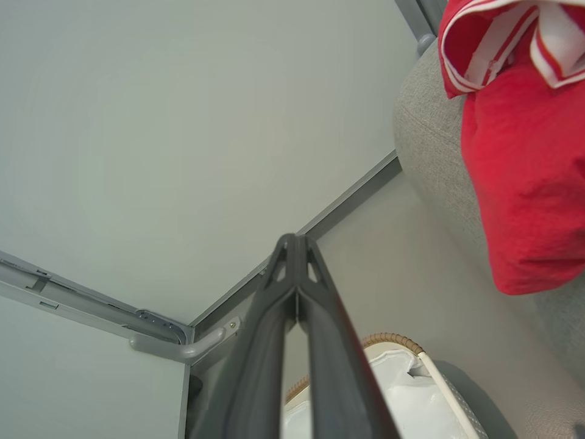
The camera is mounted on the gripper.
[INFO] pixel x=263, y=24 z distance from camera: 19.8 inches.
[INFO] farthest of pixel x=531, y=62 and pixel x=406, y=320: Pixel x=406, y=320.
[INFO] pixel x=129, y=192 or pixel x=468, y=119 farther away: Pixel x=129, y=192.
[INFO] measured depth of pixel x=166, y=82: 20.6 inches.
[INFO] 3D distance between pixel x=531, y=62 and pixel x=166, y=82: 21.0 inches.
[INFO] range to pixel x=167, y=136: 22.8 inches.
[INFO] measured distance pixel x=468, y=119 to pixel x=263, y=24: 16.9 inches.
